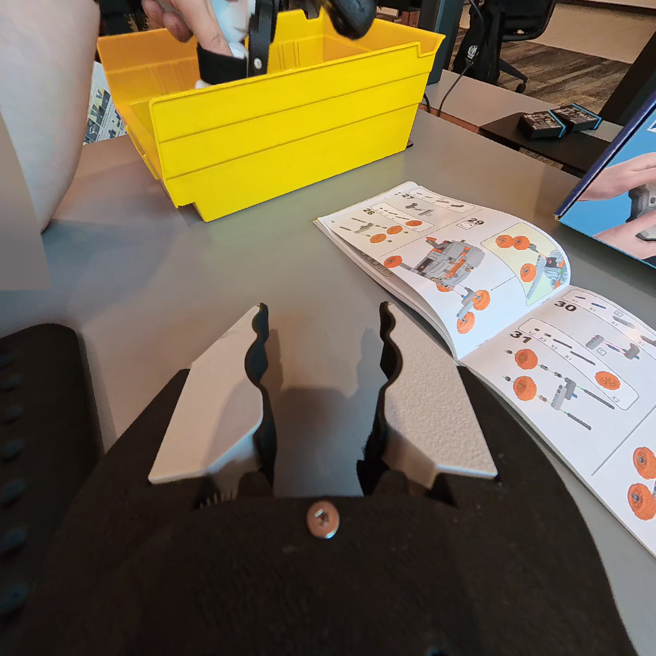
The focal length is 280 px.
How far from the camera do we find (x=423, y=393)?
0.081 m

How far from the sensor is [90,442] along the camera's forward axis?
0.496 feet

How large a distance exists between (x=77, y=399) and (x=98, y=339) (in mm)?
51

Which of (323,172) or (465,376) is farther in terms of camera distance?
(323,172)

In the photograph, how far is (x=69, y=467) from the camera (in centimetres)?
13.7

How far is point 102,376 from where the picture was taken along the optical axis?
0.594 ft

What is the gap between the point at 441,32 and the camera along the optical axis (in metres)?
0.433

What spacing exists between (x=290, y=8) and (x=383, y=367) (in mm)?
3986

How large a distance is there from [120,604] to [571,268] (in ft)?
1.032

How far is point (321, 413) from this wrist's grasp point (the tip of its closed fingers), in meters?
0.066

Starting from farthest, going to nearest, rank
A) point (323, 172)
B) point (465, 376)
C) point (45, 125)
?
point (323, 172)
point (45, 125)
point (465, 376)

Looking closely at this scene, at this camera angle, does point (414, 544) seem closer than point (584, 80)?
Yes

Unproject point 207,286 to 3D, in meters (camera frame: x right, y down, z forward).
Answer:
(-0.098, -0.034, 0.226)

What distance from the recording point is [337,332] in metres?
0.198

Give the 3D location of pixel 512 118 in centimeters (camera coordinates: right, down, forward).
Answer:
(26.9, -30.5, 40.1)

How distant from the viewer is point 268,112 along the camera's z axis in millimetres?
227

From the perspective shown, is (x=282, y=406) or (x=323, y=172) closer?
(x=282, y=406)

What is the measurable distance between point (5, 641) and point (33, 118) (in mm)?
292

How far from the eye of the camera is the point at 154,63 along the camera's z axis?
0.311m

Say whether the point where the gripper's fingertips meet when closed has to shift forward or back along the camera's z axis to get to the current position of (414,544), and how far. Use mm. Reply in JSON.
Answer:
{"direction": "back", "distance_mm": 106}

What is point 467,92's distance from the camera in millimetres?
464

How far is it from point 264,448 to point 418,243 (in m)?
0.201

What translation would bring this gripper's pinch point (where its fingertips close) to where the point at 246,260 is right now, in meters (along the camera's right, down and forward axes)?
(-0.070, -0.046, 0.089)

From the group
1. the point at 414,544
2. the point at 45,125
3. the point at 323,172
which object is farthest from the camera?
the point at 323,172

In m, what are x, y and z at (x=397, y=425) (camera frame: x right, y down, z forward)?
(0.018, 0.025, 0.072)

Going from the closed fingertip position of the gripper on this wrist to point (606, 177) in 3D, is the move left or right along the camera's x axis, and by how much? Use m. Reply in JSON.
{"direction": "right", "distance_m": 0.209}

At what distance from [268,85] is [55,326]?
23.5 centimetres
